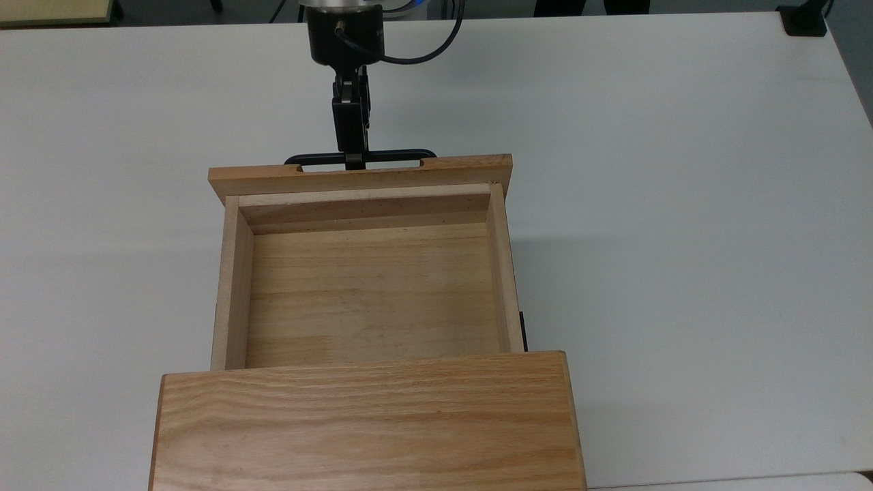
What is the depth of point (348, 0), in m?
0.56
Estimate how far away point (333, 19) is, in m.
0.57
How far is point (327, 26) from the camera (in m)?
0.58
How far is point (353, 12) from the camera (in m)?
0.61
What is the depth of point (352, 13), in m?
0.61
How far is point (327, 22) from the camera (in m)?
0.57
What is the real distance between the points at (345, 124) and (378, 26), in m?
0.10
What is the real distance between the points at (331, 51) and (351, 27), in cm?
3.1
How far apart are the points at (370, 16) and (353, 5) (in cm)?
1.8
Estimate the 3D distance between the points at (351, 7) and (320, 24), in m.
0.03
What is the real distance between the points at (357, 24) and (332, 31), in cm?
2.4
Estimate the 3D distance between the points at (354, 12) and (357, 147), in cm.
13.5
